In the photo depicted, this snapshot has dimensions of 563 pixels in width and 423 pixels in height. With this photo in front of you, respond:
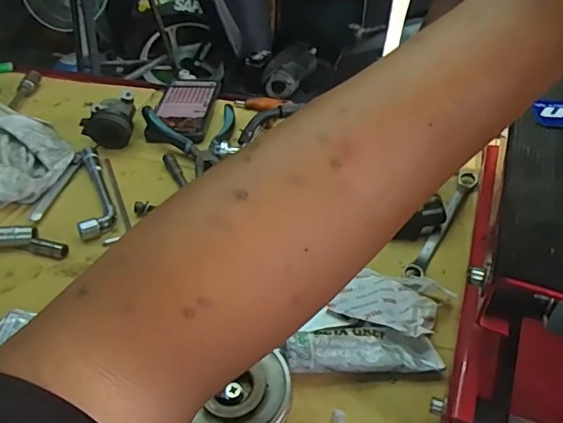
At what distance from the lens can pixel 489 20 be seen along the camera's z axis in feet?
0.759

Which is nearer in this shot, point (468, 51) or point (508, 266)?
point (468, 51)

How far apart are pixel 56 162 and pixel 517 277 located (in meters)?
0.524

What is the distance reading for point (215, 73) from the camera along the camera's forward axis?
7.287 ft

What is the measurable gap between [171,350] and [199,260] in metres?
0.037

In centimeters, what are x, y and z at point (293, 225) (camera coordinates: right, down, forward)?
(0.5, 0.5, 21.3)

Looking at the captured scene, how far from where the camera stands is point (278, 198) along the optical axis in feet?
0.701

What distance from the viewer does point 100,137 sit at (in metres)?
0.640

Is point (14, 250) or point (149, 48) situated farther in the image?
point (149, 48)

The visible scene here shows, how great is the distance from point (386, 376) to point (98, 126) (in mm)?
443

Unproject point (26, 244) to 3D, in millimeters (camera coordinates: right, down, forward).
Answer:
(-256, 33, 518)

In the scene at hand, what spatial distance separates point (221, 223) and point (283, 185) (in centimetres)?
3.0

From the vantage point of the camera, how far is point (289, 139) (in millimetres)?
230

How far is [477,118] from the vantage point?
0.234m

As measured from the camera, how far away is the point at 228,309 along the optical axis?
21.0 cm

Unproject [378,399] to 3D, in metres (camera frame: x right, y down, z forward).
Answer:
(0.071, 0.137, 0.389)

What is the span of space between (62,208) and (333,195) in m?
0.446

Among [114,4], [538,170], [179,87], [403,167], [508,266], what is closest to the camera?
[403,167]

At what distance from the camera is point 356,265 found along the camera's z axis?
239 mm

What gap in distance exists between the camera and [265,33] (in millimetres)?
2071

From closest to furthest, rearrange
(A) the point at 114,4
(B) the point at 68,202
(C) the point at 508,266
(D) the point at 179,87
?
(C) the point at 508,266 < (B) the point at 68,202 < (D) the point at 179,87 < (A) the point at 114,4

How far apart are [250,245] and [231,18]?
1.854 m

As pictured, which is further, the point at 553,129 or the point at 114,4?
the point at 114,4
